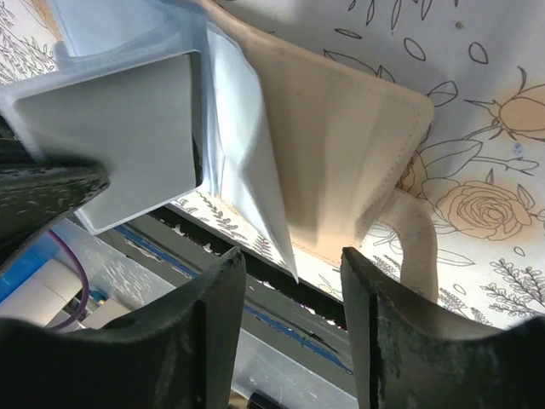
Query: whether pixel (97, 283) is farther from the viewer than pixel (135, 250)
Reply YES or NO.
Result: YES
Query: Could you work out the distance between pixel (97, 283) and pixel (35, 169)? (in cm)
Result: approximately 57.9cm
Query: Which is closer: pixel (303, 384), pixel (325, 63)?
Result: pixel (325, 63)
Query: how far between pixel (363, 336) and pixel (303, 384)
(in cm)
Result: approximately 33.1cm
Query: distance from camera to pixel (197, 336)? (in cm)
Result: approximately 8.1cm
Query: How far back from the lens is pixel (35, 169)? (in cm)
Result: approximately 11.6cm
